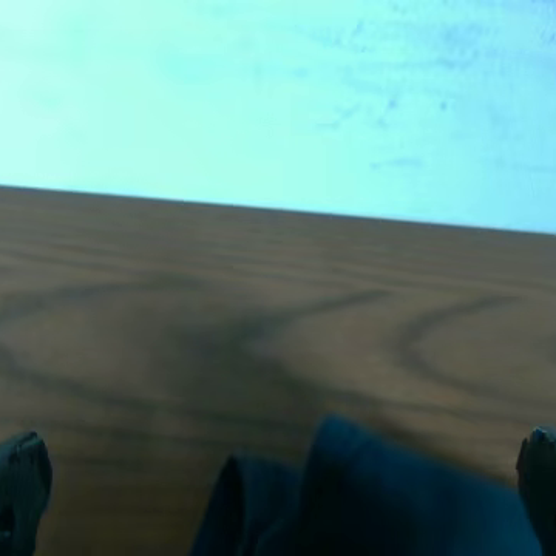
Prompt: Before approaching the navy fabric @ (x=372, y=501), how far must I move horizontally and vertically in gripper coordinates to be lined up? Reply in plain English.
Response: To line the gripper up with the navy fabric @ (x=372, y=501) in its own frame, it should move 3.6 centimeters right and 9.8 centimeters down.

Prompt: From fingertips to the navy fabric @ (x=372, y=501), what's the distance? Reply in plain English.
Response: The straight-line distance between the gripper tips and the navy fabric @ (x=372, y=501) is 12.7 centimeters.

